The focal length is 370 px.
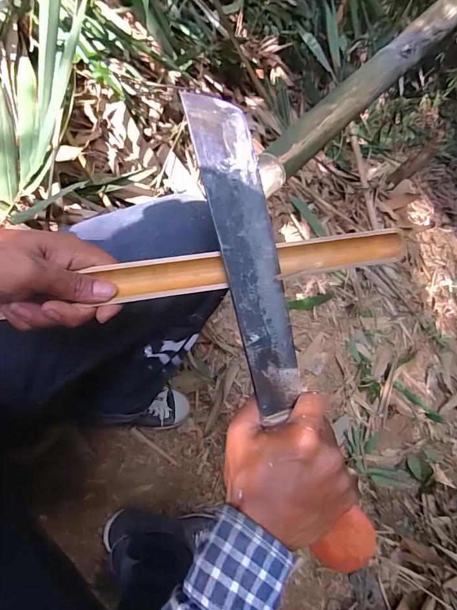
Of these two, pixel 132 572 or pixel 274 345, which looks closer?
pixel 274 345

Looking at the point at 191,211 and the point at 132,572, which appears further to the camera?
the point at 132,572

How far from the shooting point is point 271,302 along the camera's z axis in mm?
292

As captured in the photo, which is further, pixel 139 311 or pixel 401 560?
pixel 401 560

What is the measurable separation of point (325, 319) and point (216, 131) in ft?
3.43

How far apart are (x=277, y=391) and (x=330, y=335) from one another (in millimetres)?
993

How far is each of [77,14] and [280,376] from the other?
1.832ft

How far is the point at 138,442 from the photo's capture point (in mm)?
713

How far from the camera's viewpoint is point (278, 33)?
1.62 meters

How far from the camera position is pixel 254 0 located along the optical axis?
162.0cm

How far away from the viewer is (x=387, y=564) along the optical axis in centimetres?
84.4

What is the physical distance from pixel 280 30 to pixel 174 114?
3.070 ft

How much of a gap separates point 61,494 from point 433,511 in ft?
3.41

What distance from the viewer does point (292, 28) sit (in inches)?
64.37

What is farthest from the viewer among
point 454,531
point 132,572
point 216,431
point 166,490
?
point 454,531

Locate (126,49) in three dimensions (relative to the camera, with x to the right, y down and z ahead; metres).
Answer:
(-0.258, -0.640, 0.966)

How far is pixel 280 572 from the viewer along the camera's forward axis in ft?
0.81

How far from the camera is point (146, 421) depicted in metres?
0.70

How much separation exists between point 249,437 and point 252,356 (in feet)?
0.20

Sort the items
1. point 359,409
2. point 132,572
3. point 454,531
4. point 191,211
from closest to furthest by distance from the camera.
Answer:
point 191,211 < point 132,572 < point 454,531 < point 359,409

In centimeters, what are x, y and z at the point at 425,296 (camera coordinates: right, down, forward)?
(105.8, -3.9, 202.5)

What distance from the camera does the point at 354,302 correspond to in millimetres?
1490

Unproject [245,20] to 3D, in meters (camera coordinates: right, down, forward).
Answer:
(0.068, -1.171, 1.601)
